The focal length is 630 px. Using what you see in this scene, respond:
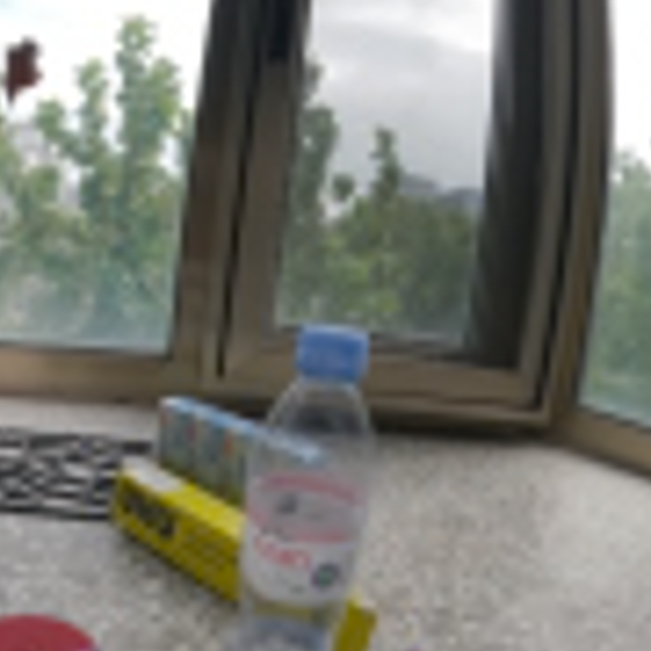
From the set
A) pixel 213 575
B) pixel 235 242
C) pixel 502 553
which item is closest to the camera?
pixel 213 575

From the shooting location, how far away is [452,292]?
1.071 meters

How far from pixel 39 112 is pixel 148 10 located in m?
0.237

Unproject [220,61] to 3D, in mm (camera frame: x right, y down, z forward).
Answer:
(-151, -417, 919)

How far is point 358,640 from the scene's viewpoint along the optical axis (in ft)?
1.201

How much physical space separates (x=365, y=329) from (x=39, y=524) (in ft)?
2.141

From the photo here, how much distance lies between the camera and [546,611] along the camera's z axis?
0.466m

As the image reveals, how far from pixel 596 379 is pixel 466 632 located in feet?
2.608

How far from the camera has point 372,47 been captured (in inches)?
38.23

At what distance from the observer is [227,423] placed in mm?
592

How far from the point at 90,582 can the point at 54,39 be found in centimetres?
83.8

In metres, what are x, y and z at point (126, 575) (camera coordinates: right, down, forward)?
(-0.149, 0.187, 0.435)

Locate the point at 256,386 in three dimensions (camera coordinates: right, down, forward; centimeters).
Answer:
(-9.9, 8.8, 91.3)

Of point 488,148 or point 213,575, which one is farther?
point 488,148

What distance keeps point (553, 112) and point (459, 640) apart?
2.878 ft

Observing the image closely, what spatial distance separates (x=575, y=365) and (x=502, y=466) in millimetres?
304

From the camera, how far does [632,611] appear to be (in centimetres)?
47.3

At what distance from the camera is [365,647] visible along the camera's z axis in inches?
14.61

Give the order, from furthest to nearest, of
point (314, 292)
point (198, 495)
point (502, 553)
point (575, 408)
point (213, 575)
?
point (575, 408) > point (314, 292) > point (502, 553) > point (198, 495) > point (213, 575)

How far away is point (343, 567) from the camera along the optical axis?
0.911ft

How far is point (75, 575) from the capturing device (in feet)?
1.374

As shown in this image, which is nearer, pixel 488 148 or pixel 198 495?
pixel 198 495

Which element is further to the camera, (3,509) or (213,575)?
(3,509)
